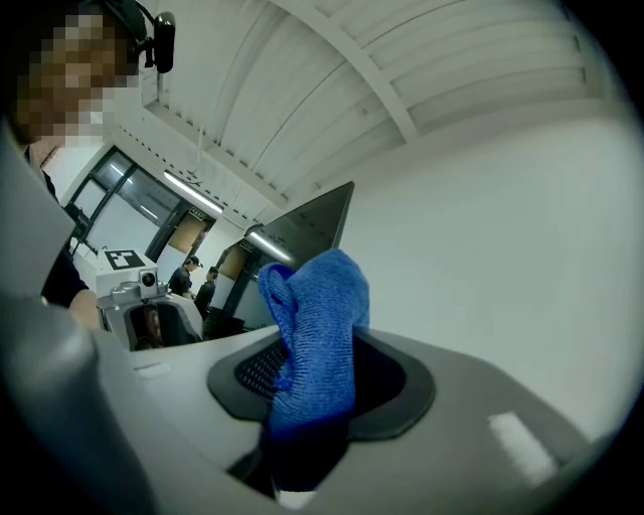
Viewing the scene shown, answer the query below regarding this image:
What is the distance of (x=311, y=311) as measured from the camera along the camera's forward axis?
80mm

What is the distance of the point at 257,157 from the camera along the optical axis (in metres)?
1.611

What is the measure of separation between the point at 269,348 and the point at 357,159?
5.187 feet

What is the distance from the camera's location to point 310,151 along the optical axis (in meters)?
1.382

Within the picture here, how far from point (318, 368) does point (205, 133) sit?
2546 mm

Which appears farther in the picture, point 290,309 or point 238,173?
point 238,173

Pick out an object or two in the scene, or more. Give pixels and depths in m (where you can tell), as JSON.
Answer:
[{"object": "cloth", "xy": [316, 331], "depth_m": 0.074}, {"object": "TV", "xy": [301, 232]}]

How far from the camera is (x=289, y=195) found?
2.110 meters

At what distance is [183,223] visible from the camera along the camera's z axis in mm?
2677

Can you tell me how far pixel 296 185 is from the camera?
6.172ft

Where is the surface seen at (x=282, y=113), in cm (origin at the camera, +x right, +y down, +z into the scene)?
(-36.5, -125.5, 105.9)

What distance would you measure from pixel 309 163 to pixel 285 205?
0.837m

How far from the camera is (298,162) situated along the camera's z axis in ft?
5.088

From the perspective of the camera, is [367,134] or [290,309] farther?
[367,134]

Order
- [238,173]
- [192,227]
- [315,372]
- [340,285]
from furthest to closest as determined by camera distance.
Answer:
[192,227]
[238,173]
[340,285]
[315,372]

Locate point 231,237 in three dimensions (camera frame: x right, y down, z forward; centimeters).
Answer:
(-204.7, -32.3, 312.0)

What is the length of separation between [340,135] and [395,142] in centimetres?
48.5

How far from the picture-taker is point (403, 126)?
0.774 meters
